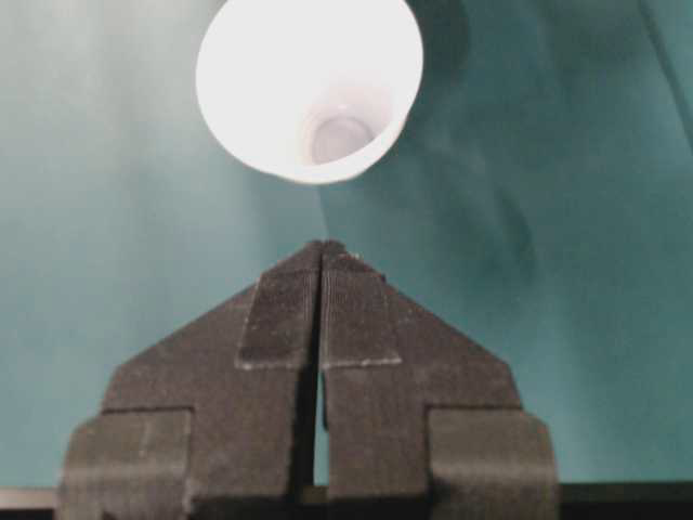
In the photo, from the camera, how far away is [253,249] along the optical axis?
0.307 m

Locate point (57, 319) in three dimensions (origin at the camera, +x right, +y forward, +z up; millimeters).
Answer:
(-127, 315, -22)

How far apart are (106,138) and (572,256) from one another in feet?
0.707

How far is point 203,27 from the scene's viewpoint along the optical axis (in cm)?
33.1

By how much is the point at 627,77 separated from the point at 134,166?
222mm

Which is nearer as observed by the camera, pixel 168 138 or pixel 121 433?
pixel 121 433

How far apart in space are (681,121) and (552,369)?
0.119 m

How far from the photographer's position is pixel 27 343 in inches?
12.40

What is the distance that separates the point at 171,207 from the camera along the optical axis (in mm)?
317

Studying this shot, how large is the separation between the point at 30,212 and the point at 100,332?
67mm

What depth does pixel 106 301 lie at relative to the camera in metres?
0.313

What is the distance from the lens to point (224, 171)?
317mm

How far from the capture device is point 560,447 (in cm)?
27.9

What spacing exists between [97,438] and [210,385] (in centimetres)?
1.5

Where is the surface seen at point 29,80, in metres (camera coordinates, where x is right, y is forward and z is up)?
(-0.151, 0.339, 0.091)

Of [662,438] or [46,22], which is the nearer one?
[662,438]

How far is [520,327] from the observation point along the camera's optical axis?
28.9cm

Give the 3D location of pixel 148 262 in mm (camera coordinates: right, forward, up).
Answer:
(-86, 314, 3)

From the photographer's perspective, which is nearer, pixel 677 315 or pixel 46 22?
pixel 677 315

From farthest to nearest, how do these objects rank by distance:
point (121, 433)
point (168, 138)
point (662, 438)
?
point (168, 138), point (662, 438), point (121, 433)

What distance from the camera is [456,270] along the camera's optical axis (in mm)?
296

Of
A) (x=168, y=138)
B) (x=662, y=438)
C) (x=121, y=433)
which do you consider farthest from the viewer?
(x=168, y=138)
